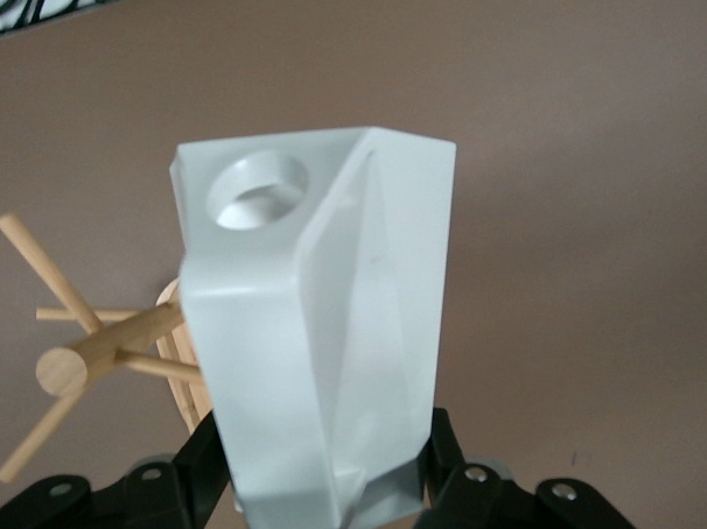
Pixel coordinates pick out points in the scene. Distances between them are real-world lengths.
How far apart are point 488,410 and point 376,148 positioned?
52.0 centimetres

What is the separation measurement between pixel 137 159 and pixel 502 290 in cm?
44.4

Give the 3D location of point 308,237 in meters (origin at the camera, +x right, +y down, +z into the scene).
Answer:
(-0.008, -0.005, 0.085)

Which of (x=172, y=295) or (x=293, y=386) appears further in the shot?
(x=172, y=295)

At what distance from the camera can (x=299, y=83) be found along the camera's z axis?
0.51m

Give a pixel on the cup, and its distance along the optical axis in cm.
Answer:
(317,338), 8.9 cm

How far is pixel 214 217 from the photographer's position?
91 millimetres

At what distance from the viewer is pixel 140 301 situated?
507 millimetres

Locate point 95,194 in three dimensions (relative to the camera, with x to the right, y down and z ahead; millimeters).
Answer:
(-283, -77, 496)

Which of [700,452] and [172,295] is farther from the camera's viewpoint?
[700,452]

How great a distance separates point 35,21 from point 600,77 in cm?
63.2

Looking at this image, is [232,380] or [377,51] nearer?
[232,380]

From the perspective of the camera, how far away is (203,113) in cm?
50.1

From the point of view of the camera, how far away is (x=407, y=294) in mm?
115

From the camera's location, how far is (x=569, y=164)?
0.54 meters

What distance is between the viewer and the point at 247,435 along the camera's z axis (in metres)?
0.10

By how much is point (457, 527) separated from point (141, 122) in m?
0.52

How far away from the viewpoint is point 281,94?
507mm
